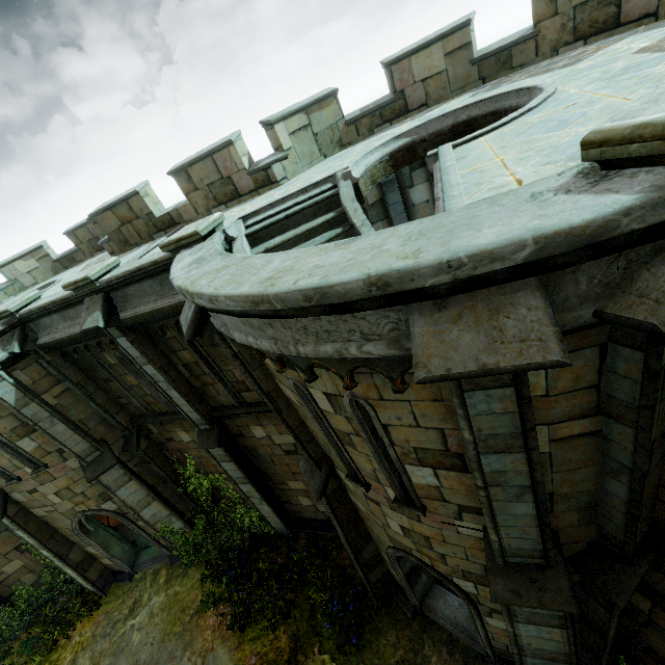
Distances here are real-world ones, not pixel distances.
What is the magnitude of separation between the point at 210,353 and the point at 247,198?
14.5ft

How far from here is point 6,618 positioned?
13.0m

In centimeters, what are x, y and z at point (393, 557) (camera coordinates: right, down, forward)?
(139, 514, 760)

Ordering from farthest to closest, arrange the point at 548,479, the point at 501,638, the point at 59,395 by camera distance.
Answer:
the point at 59,395 > the point at 501,638 > the point at 548,479

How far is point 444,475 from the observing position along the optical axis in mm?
4254

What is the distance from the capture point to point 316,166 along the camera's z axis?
908 centimetres

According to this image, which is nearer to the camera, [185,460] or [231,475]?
[231,475]

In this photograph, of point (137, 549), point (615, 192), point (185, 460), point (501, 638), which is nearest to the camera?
point (615, 192)

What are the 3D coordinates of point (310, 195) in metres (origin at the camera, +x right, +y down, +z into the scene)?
(-0.44, -2.68, 6.52)

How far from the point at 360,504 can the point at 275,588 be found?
6276mm

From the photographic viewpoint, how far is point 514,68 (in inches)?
320

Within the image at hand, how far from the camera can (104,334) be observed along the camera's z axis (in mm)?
8508

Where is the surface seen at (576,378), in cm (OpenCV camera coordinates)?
(211, 40, 287)

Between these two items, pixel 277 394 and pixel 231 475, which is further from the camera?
pixel 231 475

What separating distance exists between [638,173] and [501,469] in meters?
2.67

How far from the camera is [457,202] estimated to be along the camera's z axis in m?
2.72

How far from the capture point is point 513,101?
6051mm

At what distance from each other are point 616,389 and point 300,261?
9.64 ft

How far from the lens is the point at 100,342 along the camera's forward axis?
905 cm

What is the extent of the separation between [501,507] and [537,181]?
11.1 ft

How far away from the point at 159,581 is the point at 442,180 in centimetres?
1665

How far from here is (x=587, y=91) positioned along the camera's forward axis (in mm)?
4133

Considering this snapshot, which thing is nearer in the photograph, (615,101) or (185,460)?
(615,101)
